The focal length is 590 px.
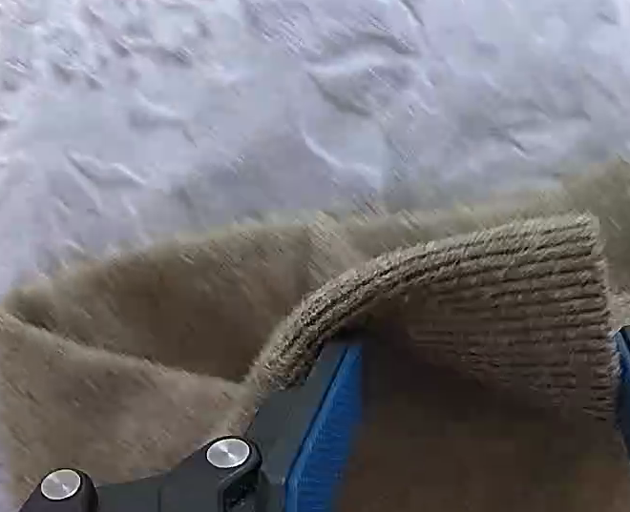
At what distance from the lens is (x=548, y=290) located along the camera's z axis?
10.1 cm

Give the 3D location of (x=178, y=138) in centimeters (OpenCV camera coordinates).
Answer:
(-4.1, -3.3, 16.9)

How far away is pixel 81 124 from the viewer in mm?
167

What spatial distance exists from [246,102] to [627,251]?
12.3cm

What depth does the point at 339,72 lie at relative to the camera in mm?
177

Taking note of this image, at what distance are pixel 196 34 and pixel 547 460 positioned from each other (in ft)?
0.525

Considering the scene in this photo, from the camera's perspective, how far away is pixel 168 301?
0.147 m

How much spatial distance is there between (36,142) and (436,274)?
128 mm

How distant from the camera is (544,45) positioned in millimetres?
188

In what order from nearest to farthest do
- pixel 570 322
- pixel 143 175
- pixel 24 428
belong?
pixel 570 322 < pixel 24 428 < pixel 143 175

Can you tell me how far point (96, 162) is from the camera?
0.165 m

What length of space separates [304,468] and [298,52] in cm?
13.1

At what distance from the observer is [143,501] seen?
84mm

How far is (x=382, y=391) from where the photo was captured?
0.140m

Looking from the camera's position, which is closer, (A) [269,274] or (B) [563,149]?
(A) [269,274]

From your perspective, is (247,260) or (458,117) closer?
(247,260)

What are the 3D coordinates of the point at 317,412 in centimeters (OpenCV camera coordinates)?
(0.0, 2.6, 9.6)

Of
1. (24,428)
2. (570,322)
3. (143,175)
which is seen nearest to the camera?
(570,322)

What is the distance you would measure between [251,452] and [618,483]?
0.108 metres

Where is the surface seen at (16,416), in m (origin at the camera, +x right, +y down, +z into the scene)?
(-0.081, 0.043, 0.139)

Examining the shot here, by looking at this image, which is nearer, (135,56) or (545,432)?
(545,432)

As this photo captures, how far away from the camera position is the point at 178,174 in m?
0.165

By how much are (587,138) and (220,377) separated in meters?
0.140
